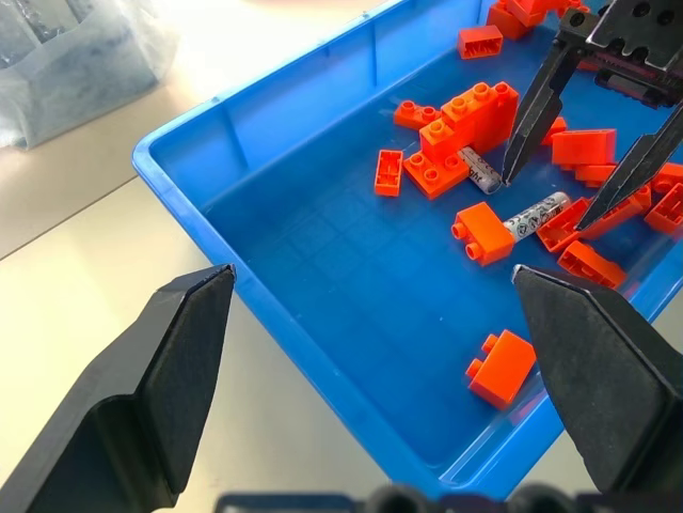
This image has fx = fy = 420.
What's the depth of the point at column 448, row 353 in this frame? Approximately 20.5 centimetres.
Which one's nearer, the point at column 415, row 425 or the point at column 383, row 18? The closer one is the point at column 415, row 425.
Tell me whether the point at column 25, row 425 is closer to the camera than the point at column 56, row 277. yes
